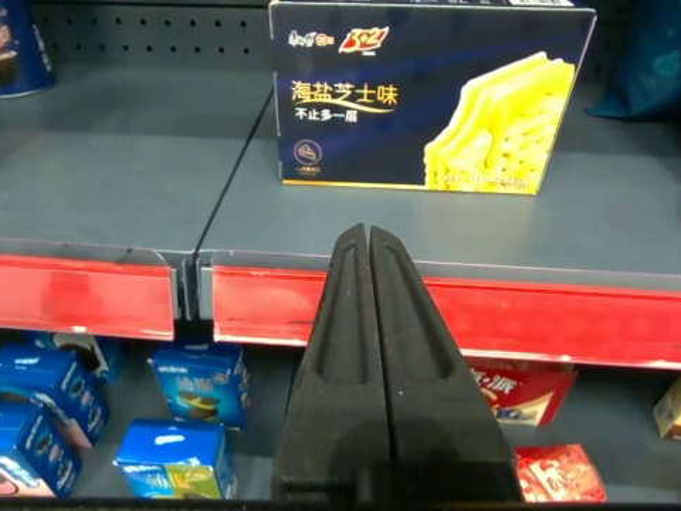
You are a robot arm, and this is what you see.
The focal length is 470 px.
Q: Does the red price rail near (524, 307) appear deeper in the image than pixel (151, 66)?
A: No.
Q: Report the depth value at pixel (27, 389). I need it in millimetres.
A: 515 millimeters.
Q: Tell me the distance between the camera and pixel (319, 29). I need it in millimetres.
A: 242 millimeters.
Q: Estimate how far from the lens pixel (187, 242) is. I need it in millimetres.
A: 254 millimeters.
Q: Say whether pixel (656, 51) is located less than 600 millimeters from the camera that shot this.
A: Yes.
